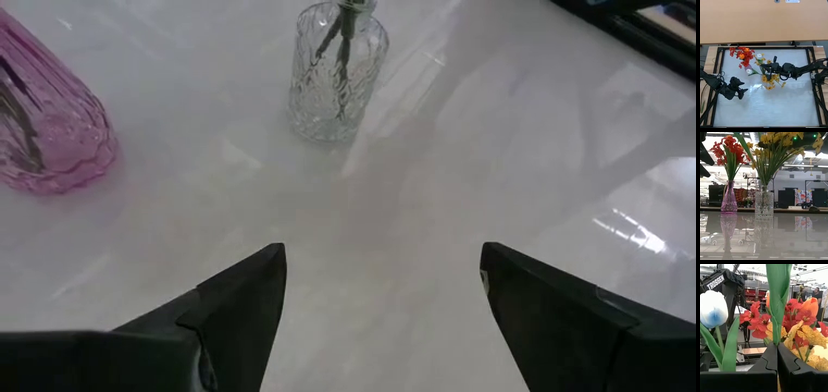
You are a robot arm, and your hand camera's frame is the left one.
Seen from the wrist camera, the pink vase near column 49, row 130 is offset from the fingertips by 18.4 cm to the left.
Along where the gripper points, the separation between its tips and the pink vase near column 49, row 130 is 10.4 cm.
